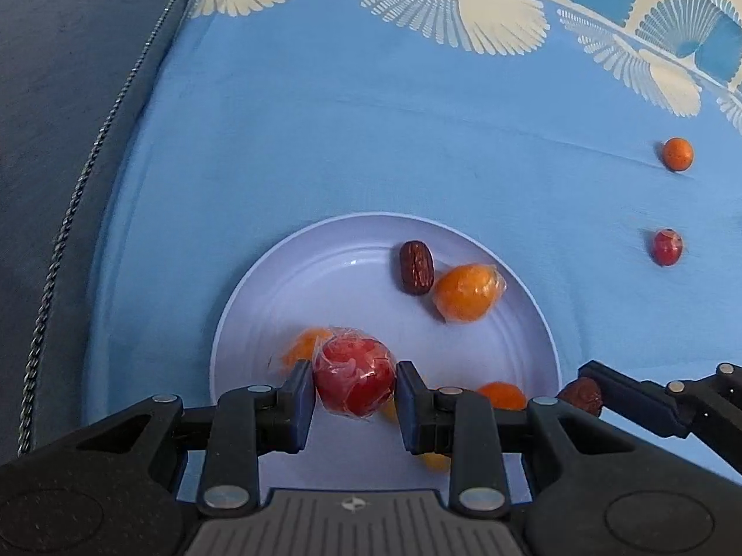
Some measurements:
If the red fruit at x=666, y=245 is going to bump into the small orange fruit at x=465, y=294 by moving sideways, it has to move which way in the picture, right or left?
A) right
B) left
B) left
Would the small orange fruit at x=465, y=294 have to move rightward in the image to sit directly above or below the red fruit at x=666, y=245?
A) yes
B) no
A) yes
